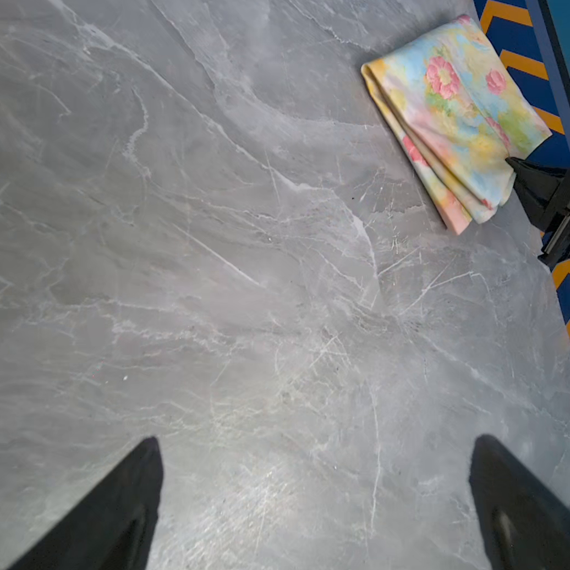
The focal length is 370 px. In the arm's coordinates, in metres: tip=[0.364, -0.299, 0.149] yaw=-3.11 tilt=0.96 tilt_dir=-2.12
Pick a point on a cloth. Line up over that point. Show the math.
Cloth: pixel (456, 109)
Where the gripper would land: (158, 414)
Gap right in the image ≈ 0.260 m
Gap up in the image ≈ 0.265 m
Image right, in the arm's axes = (cos(yaw), sin(yaw)) = (cos(-3.11), sin(-3.11)) = (-1.000, -0.032)
Image up, in the arm's axes = (-sin(yaw), cos(yaw)) = (0.032, -1.000)
Move = gap right * image right + gap up * image up = 0.260 * (-1.000, -0.032) + 0.265 * (0.032, -1.000) = (-0.252, -0.273) m
Target = tip + move = (0.364, -0.299) + (-0.252, -0.273) = (0.112, -0.572) m
Distance to move = sqrt((-0.252)^2 + (-0.273)^2) = 0.372 m
Lined up before the move (within 0.02 m)? 0.372 >= 0.02, so no
